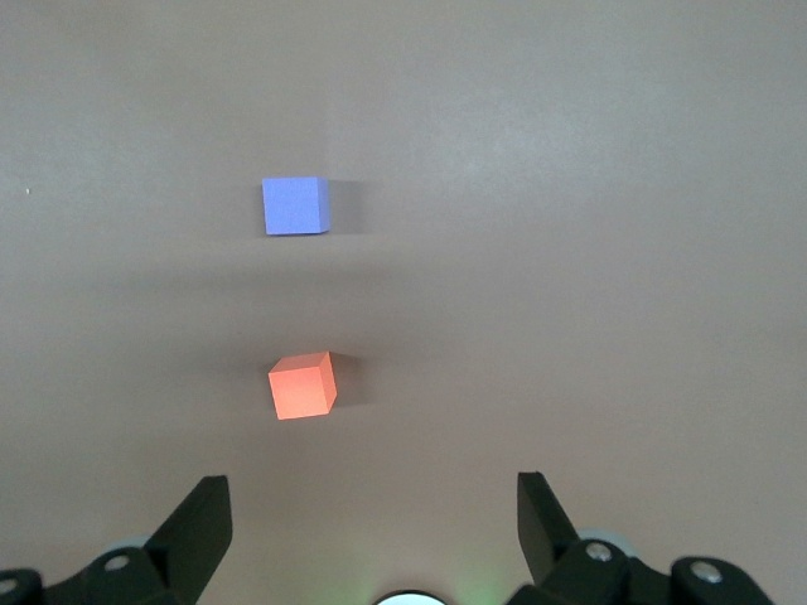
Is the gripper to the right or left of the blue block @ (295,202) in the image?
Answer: right
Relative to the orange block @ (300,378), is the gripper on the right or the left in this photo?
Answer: right
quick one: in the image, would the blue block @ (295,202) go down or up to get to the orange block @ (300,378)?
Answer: down
